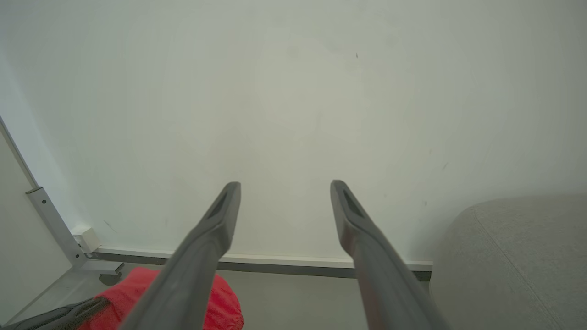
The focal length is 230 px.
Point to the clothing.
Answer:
(138, 294)

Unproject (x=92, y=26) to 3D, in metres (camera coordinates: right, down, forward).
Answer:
(-0.455, -0.354, 0.479)

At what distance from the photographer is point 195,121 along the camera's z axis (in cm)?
52.5

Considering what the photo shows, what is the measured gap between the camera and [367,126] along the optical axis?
450 mm

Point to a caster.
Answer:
(111, 279)

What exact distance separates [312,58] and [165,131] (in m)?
0.394

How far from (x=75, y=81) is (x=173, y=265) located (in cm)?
76.1

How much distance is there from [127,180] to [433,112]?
793 millimetres

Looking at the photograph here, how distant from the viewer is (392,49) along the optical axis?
387 mm

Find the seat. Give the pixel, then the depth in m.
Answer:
(513,261), 0.264 m

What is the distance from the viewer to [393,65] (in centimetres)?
39.7

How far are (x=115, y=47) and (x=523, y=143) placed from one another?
0.871 metres

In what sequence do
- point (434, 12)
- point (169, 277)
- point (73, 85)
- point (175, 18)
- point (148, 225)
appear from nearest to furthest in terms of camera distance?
point (169, 277), point (434, 12), point (175, 18), point (73, 85), point (148, 225)

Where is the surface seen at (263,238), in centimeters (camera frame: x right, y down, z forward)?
(-8.5, 15.6, 63.1)

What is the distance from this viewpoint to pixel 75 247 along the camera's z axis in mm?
698

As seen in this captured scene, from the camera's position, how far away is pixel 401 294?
0.062 m

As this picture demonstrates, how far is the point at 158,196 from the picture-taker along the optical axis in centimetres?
64.8

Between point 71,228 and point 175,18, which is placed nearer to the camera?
point 175,18

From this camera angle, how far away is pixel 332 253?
604 mm

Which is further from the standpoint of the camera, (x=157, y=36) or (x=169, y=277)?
(x=157, y=36)
